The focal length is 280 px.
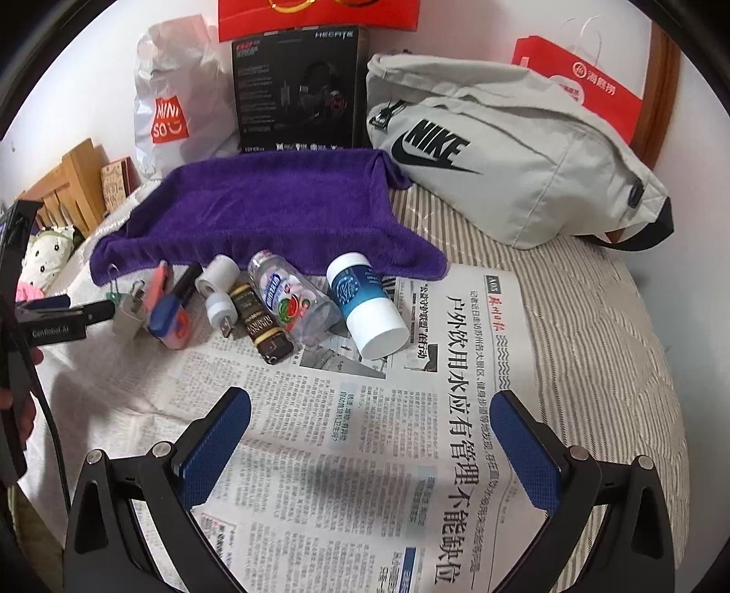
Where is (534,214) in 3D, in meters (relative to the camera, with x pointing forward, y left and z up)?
(0.243, -0.168, 0.099)

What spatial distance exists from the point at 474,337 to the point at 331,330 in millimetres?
108

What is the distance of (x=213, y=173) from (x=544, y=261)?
18.58 inches

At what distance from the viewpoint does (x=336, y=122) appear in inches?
14.32

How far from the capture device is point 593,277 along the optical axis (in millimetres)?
275

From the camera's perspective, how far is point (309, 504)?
12.4 centimetres

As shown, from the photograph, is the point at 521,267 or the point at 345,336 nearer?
the point at 345,336

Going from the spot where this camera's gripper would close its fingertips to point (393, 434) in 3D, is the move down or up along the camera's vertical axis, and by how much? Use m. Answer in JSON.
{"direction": "down", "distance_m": 0.038}

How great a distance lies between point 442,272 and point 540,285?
11.6 centimetres

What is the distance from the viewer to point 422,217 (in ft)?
1.016

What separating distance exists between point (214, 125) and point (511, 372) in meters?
0.537

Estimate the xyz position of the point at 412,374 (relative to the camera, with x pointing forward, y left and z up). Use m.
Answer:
(0.187, -0.028, -0.044)

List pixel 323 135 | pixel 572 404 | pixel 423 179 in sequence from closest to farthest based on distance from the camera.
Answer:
pixel 572 404 < pixel 423 179 < pixel 323 135

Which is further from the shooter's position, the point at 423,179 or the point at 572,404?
the point at 423,179

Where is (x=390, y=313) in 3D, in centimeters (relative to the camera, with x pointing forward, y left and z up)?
(17.8, -1.2, -0.2)

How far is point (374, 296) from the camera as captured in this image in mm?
184

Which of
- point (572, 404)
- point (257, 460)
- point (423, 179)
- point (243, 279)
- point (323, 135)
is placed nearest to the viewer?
point (257, 460)

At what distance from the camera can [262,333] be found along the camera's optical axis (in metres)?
0.189

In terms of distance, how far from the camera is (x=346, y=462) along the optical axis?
0.137 metres

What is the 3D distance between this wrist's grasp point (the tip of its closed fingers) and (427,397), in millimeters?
62

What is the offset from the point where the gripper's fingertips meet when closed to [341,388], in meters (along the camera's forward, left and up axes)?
(0.048, 0.021, -0.014)

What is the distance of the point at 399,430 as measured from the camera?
159mm

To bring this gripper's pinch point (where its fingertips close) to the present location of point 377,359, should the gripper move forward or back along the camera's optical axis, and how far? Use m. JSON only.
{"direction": "forward", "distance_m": 0.064}

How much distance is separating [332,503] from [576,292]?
1.010 feet

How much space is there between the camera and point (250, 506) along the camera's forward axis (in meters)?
0.119

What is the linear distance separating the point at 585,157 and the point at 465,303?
188 millimetres

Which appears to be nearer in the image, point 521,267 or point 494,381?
point 494,381
